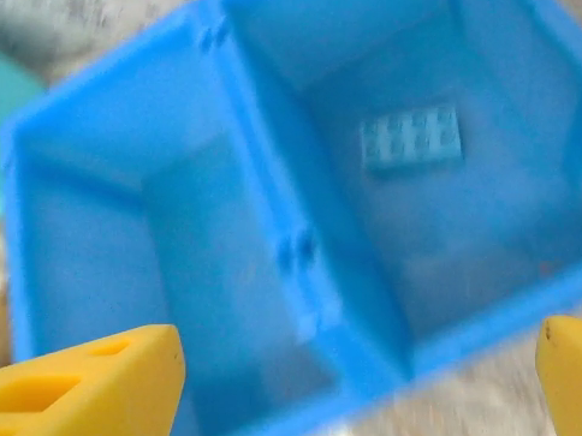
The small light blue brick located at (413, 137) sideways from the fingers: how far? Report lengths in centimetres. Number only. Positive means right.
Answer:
+3.7
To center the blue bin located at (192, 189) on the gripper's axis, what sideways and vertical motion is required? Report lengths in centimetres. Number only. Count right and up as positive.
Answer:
(-12.5, -10.0)
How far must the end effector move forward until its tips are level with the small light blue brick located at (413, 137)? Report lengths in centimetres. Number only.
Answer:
21.0
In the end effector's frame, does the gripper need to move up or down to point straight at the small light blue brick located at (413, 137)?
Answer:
down
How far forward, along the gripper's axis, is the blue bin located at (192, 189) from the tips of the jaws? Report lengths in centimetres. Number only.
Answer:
25.2
